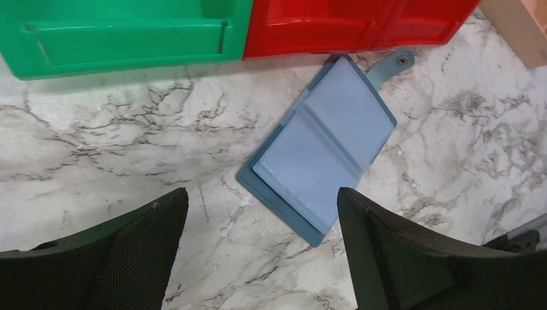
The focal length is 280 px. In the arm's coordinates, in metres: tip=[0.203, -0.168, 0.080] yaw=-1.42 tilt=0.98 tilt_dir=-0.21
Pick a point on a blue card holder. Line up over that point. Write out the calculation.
Blue card holder: at (316, 154)
Going straight down, the gripper lands at: (220, 184)
Offset right in the image ≈ 0.085 m
Offset up in the image ≈ 0.024 m
Image right, in the arm's axes = (cos(yaw), sin(yaw)) = (cos(-1.42), sin(-1.42)) = (0.150, -0.989)
Image up, in the arm's axes = (-sin(yaw), cos(yaw)) = (0.989, 0.150)
Move = offset right * image right + offset up * image up = 0.085 * (0.150, -0.989) + 0.024 * (0.989, 0.150) = (0.036, -0.080) m
Goal = tip + move = (0.203, -0.168) + (0.036, -0.080) = (0.239, -0.248) m
Distance to move = sqrt(0.036^2 + (-0.080)^2) = 0.088 m
Lined up before the move (within 0.02 m)? 0.088 >= 0.02, so no
